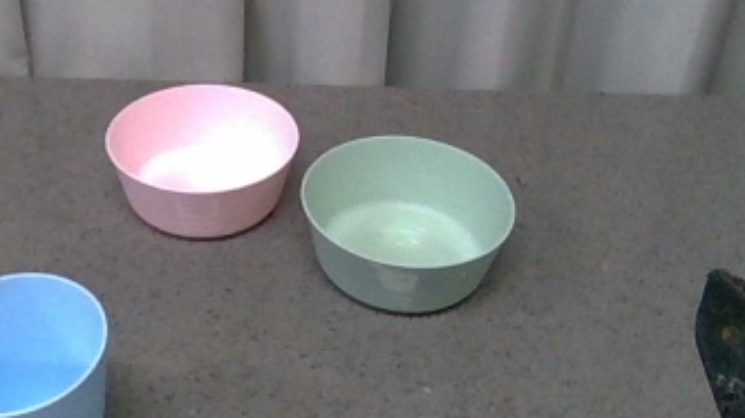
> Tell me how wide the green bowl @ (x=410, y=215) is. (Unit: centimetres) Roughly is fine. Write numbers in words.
twelve centimetres
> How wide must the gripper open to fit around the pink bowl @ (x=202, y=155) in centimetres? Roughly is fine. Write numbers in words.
eleven centimetres
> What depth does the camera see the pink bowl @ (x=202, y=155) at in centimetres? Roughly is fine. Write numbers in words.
sixty-one centimetres
